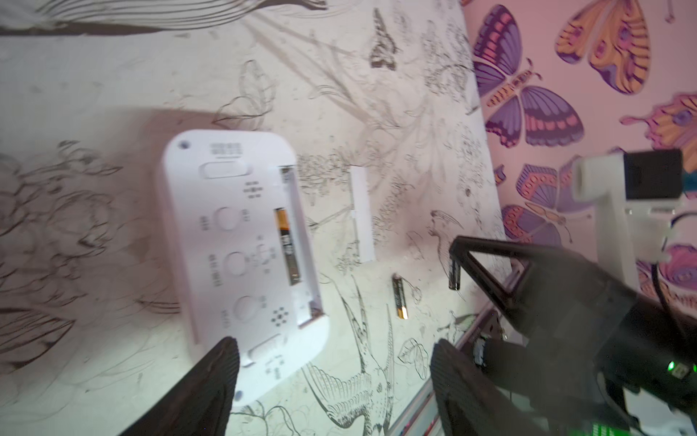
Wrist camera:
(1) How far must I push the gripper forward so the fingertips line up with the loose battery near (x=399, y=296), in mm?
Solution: Approximately 149 mm.
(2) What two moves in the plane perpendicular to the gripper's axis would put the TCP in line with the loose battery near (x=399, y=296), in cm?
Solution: 7.3 cm to the right, then 11.9 cm down.
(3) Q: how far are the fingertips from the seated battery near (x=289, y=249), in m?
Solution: Approximately 0.067 m.
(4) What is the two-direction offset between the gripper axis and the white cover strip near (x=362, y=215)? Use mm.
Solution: 27 mm to the right, then 30 mm down.
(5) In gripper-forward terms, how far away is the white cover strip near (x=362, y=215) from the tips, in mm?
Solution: Approximately 168 mm.
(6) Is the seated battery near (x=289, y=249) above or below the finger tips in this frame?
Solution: Above.
